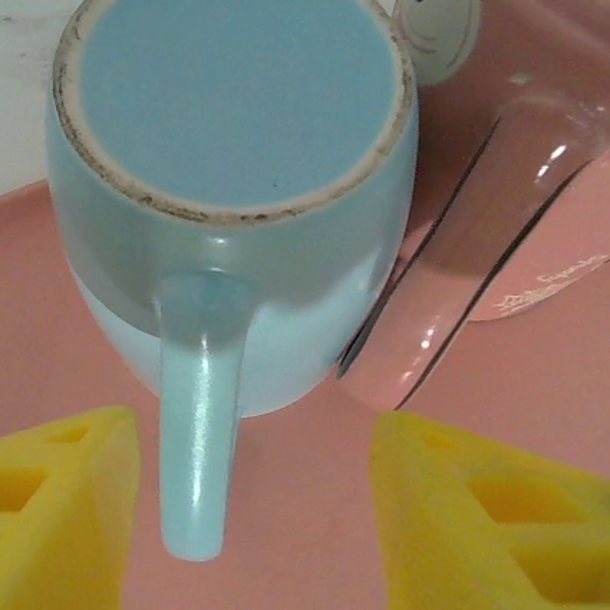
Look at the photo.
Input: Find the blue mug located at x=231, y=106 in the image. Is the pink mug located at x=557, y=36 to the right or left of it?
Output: right
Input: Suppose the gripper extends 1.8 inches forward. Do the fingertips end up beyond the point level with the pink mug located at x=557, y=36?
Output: yep
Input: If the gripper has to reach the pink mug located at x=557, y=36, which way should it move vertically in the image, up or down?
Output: up
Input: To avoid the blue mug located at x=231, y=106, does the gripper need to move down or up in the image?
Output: down
